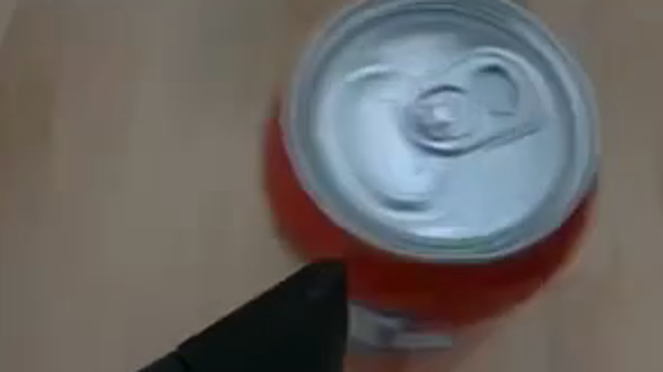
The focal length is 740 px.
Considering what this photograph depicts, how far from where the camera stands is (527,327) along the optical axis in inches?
9.31

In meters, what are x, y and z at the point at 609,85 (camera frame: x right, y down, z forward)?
(0.107, -0.039, 0.270)

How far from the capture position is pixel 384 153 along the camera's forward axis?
0.436 feet

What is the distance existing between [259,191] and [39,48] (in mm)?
94

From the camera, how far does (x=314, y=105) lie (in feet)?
0.45

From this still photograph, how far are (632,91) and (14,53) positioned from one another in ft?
0.73

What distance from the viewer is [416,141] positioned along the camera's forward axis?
132 millimetres

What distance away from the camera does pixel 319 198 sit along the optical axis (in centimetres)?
13.1

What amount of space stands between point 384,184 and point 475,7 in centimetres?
4.2

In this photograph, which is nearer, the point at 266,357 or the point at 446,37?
the point at 266,357

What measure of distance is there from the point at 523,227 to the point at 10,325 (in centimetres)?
17.4

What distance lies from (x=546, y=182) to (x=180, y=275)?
14.6cm

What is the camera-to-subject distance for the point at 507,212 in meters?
0.13

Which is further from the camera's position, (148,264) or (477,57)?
(148,264)

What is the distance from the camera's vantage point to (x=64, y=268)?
246 millimetres

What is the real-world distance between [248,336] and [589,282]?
18.9cm

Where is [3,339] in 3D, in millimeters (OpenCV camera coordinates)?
(-96, 45, 238)

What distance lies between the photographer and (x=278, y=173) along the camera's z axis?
142mm

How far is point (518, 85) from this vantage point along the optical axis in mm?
134

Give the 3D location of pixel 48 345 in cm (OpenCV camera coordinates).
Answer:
(-8.3, 4.8, 23.7)

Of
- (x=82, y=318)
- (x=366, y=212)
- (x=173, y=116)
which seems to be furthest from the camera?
(x=173, y=116)

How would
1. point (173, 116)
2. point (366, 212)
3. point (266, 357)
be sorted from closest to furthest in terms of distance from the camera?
point (266, 357) → point (366, 212) → point (173, 116)

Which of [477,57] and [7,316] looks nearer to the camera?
[477,57]
